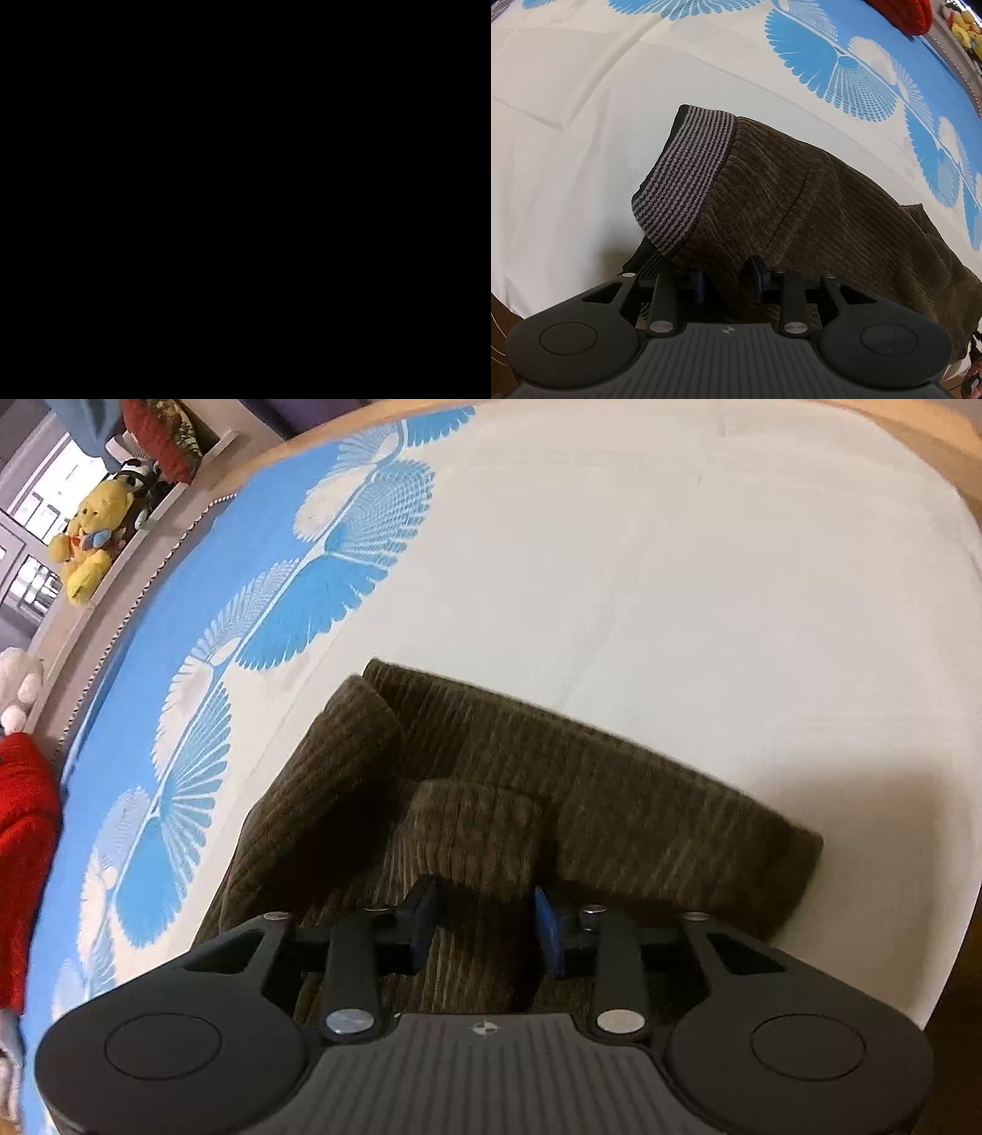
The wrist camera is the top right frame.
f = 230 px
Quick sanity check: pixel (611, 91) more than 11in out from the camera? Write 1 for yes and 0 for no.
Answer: 0
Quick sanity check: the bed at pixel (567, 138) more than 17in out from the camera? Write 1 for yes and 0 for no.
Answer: 0
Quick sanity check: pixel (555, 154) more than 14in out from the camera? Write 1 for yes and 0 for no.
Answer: 0
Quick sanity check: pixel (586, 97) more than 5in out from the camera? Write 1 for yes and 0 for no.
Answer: 1
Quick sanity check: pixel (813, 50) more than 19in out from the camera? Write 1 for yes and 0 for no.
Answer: 0
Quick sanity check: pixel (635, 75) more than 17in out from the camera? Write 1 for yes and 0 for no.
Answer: 0
